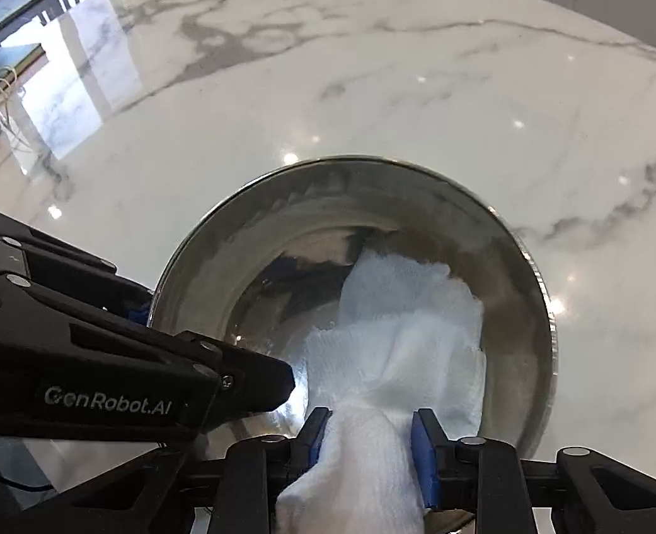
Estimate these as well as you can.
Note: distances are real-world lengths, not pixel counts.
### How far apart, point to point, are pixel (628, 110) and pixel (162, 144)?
It's about 13.9 in.

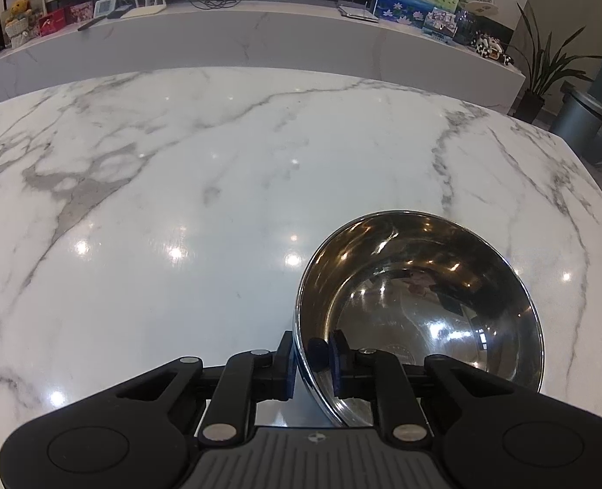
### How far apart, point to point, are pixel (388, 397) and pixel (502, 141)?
It's about 18.6 in.

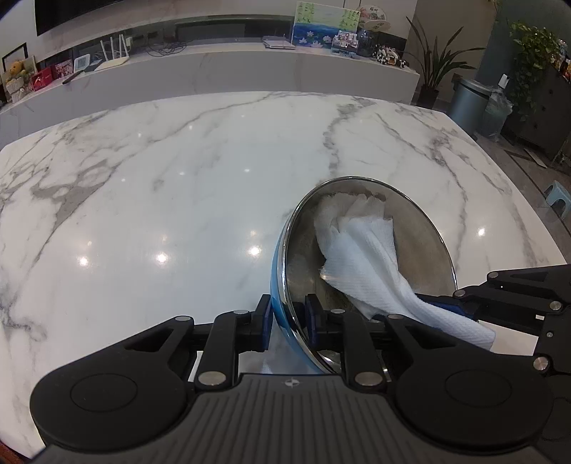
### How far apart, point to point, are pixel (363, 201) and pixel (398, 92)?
It's about 63.5 in.

